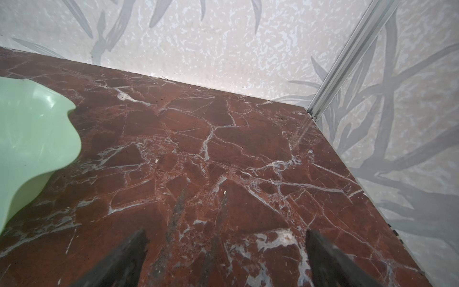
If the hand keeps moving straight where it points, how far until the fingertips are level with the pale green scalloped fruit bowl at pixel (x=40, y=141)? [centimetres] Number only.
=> 9.8
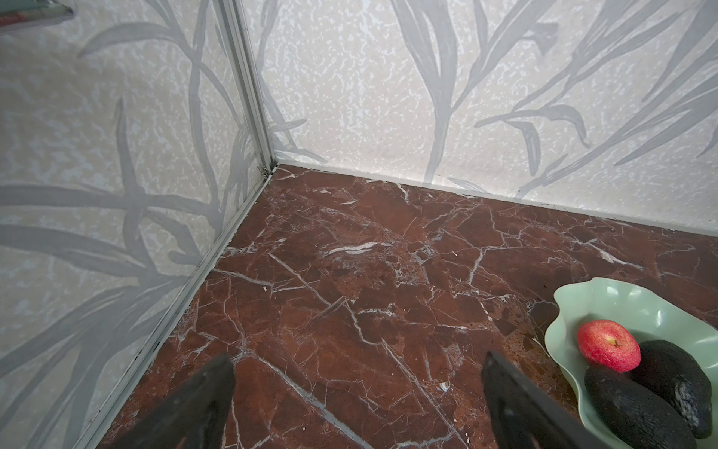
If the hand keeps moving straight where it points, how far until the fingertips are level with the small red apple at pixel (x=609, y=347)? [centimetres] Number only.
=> 14.4
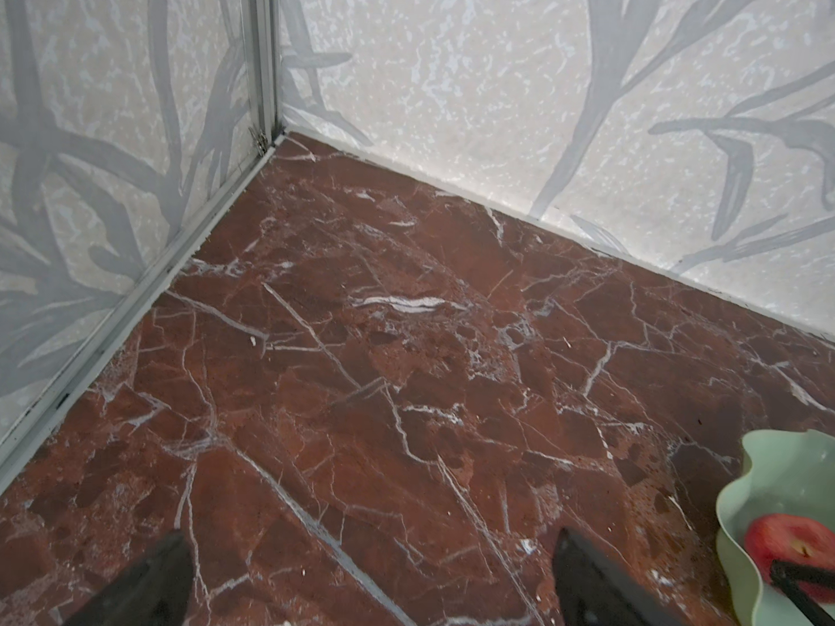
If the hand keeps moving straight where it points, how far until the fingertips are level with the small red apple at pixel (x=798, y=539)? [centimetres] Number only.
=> 12.6
